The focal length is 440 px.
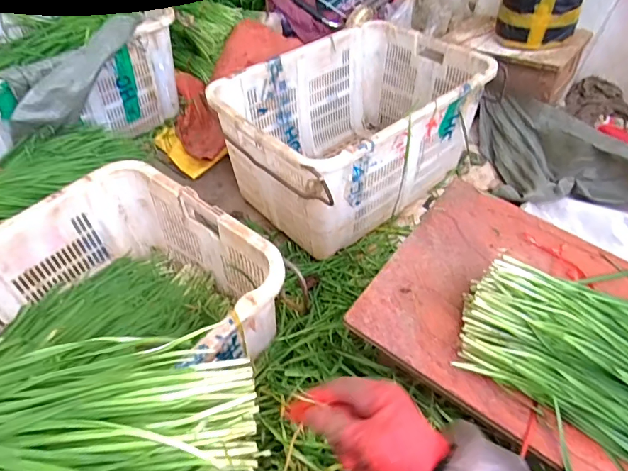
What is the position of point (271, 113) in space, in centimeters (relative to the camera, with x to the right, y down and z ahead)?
(-12.8, -36.8, 132.0)

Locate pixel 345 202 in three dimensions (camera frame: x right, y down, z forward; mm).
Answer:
(76, -79, 1043)

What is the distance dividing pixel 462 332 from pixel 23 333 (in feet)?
2.56

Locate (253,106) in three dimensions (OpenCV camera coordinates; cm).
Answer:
(-17.5, -37.4, 126.1)

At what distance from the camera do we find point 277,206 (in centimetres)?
114.3

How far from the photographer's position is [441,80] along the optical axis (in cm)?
137.4

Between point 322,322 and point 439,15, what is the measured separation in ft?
4.30

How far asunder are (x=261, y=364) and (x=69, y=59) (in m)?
0.97

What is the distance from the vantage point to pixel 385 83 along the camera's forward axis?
1.55 meters

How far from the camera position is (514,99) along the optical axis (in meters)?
1.49

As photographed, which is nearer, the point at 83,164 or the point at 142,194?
the point at 142,194

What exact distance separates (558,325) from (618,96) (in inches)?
65.74

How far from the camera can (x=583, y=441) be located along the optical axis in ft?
1.72

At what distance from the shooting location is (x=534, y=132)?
4.753 ft

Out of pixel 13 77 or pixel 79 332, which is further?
pixel 13 77

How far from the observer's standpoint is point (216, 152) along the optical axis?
134.5 cm

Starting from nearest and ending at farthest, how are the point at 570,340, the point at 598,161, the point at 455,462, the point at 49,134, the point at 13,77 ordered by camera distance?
the point at 455,462
the point at 570,340
the point at 13,77
the point at 49,134
the point at 598,161

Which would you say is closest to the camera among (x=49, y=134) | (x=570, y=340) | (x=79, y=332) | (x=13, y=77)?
(x=570, y=340)

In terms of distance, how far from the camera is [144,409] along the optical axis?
1.186 feet

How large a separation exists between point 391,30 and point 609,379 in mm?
1249

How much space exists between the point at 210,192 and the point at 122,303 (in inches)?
23.57

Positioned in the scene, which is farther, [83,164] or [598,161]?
[598,161]

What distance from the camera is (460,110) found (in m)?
1.17
